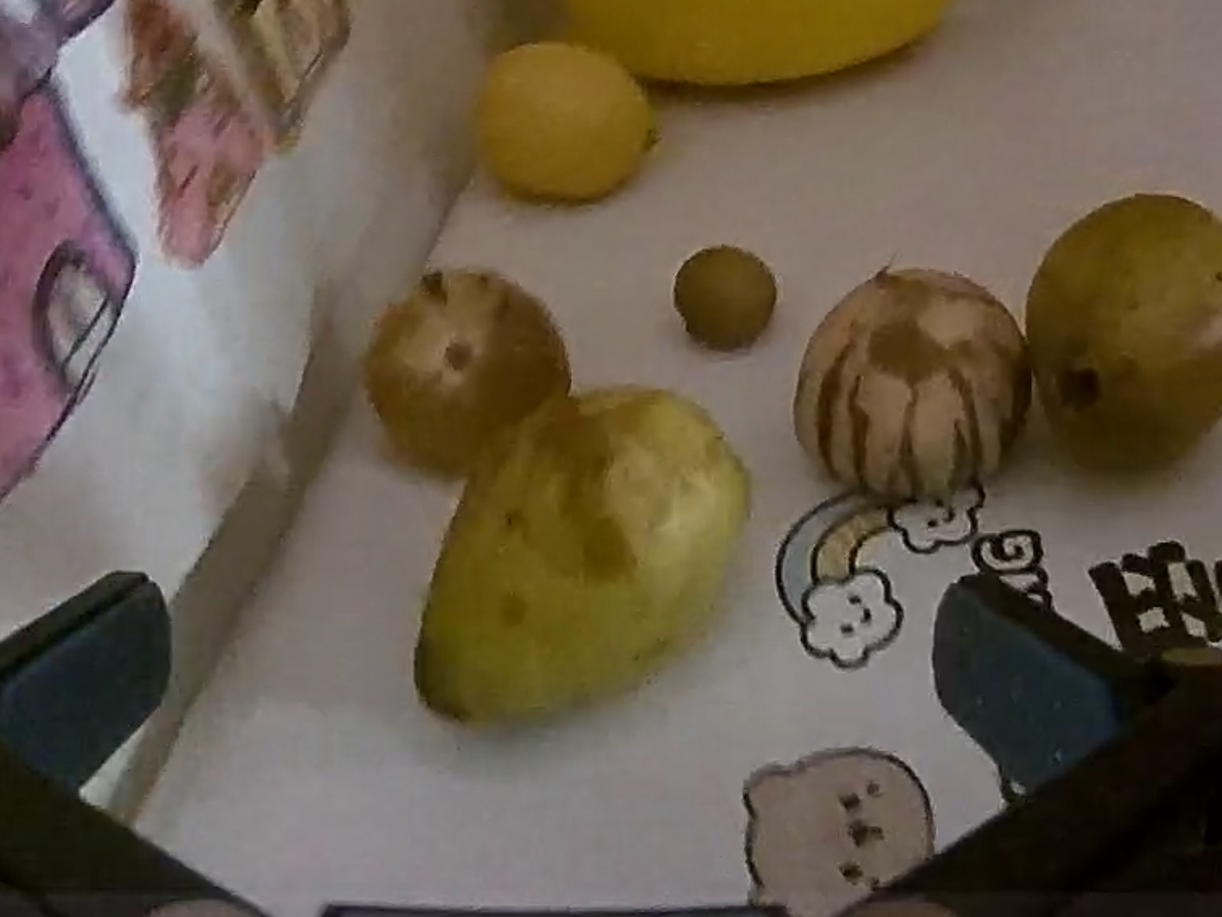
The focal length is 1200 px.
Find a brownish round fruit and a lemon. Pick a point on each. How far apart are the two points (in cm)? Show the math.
Brownish round fruit: at (465, 367), depth ≈ 28.2 cm
Lemon: at (567, 121), depth ≈ 39.5 cm
Difference in the image plane ≈ 7.8 cm
Depth difference = 39.5 − 28.2 = 11.3 cm
Distance = √(difference in the image plane² + depth difference²) = √(7.8² + 11.3²) = 13.7 cm
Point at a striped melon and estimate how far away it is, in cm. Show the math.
Location: (914, 404)
Edges: (877, 497), (952, 273)
Apparent span = √((952 − 877)² + (497 − 273)²) = 236 px
Actual span ≈ 5.0 cm
Distance = focal length × actual span ÷ apparent span = 1200 × 5.0 ÷ 236 = 25.4 cm
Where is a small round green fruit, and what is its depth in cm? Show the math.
Location: (723, 294)
Edges: (725, 246), (725, 352)
Apparent span = 352 − 246 = 106 px
Actual span ≈ 2.8 cm
Distance = focal length × actual span ÷ apparent span = 1200 × 2.8 ÷ 106 = 31.7 cm
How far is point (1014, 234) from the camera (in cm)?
33.5
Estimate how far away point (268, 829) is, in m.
0.207
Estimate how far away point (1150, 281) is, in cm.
21.8
